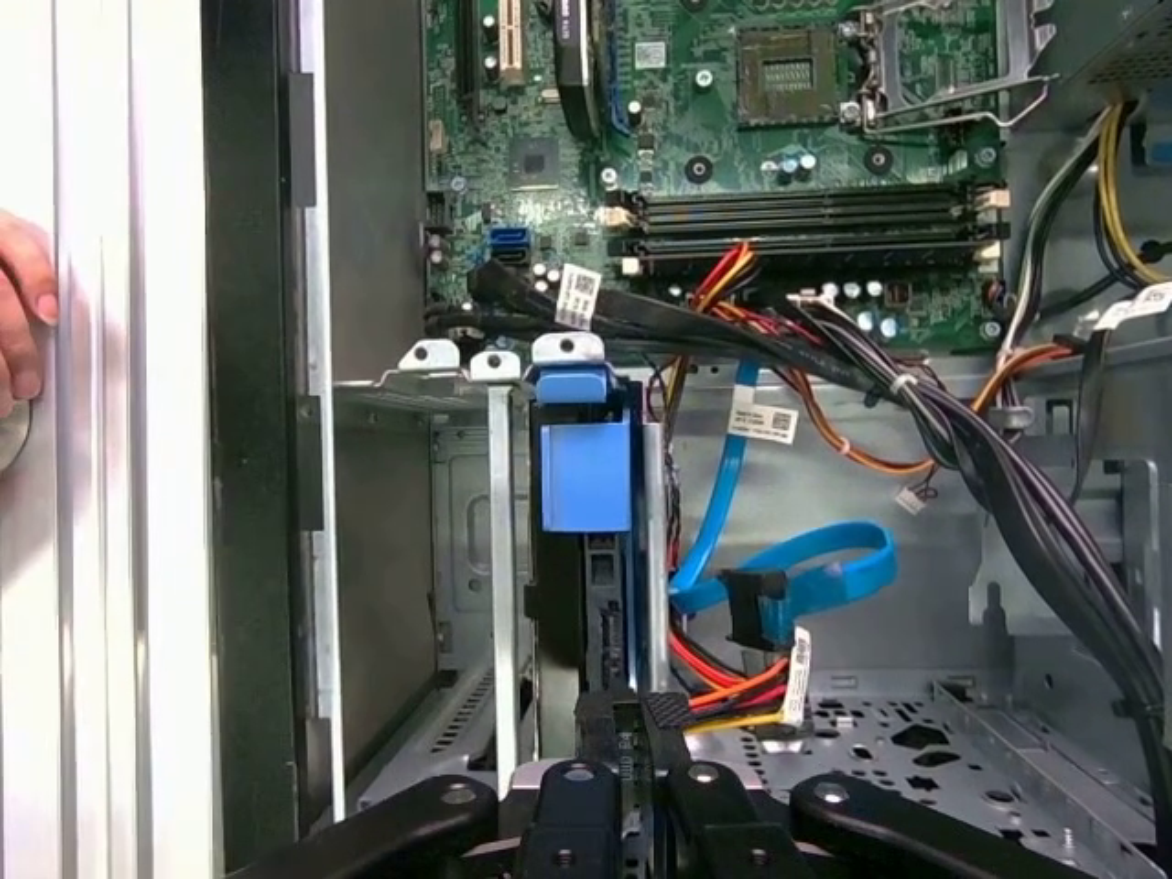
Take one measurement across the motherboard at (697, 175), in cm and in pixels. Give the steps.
Actual size ≈ 24.2 cm
Edge pixels: (429, 175), (1000, 175)
Size in pixels = 1000 − 429 = 571 px
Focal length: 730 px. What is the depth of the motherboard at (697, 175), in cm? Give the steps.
Distance from the camera = focal length × actual size / size in pixels = 730 × 24.2 / 571 = 30.9 cm
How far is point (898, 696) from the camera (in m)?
0.313
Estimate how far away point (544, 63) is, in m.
0.316
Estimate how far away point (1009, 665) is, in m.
0.310
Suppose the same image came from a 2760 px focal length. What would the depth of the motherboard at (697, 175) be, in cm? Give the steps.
Distance from the camera = focal length × actual size / size in pixels = 2760 × 24.2 / 571 = 117.0 cm
